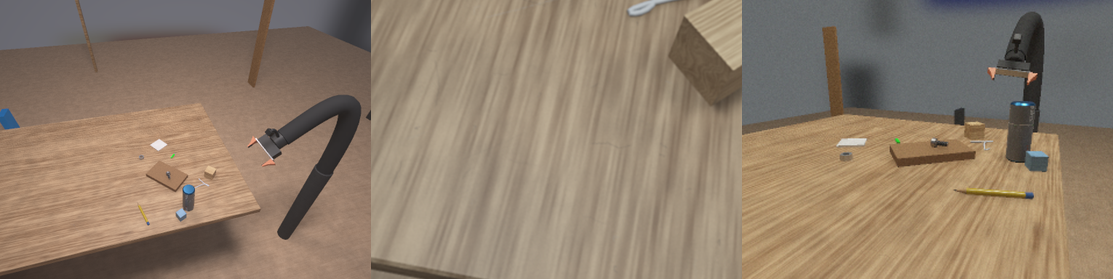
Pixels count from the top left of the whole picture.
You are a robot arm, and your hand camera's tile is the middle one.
> Which is the more distant of the point at column 381, row 16 and the cube located at column 725, row 44?
the point at column 381, row 16
> I want to know how far the point at column 435, row 39 is from the point at column 453, row 255.
approx. 13.7 centimetres
> What's the range from the camera to the point at column 696, row 189?
approx. 31.4 centimetres
> Tell me the distance from the viewpoint to the point at column 435, row 39.
approx. 35.0 centimetres
> Depth of the point at column 453, row 255 from the viewer?
approx. 29.5 centimetres
> What is the depth value of the point at column 497, row 166?
approx. 31.6 centimetres
> Between the cube located at column 725, row 44 and the point at column 381, row 16, how far is it?
approx. 21.7 centimetres
